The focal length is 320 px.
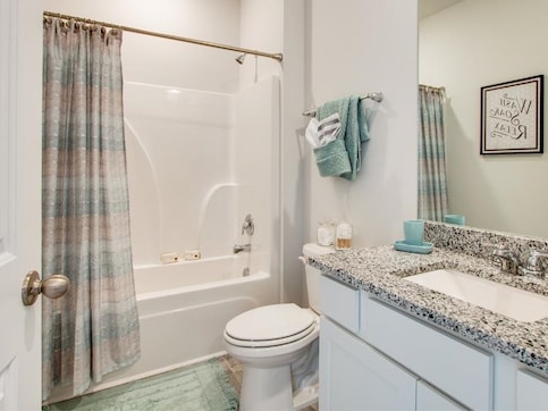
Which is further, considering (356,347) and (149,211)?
(149,211)

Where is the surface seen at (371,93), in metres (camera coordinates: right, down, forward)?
(0.50, -0.57, 1.63)

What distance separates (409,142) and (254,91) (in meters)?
1.41

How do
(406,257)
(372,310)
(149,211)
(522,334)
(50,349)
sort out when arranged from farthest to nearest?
1. (149,211)
2. (50,349)
3. (406,257)
4. (372,310)
5. (522,334)

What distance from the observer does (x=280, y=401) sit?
60.1 inches

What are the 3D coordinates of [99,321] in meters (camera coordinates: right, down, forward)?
(-0.89, 0.60, 1.74)

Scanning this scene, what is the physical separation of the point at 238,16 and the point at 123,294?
8.28 feet

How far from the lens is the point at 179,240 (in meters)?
2.77

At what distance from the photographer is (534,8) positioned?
1019mm

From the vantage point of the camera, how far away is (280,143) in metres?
2.23

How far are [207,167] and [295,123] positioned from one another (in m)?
1.00

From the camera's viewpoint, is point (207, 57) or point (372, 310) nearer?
point (372, 310)

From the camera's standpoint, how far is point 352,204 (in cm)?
183

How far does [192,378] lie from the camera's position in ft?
6.26

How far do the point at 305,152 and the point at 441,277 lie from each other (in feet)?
4.60

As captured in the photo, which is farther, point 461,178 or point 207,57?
point 207,57

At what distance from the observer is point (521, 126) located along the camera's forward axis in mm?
1074

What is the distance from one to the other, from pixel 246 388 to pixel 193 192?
1711mm

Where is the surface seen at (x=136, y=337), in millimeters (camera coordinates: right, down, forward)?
(-747, 725, 1843)

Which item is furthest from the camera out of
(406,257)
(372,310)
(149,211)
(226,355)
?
(149,211)

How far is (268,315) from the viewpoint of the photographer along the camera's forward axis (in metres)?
1.65

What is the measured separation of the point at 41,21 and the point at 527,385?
4.07ft

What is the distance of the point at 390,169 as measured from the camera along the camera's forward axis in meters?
1.55
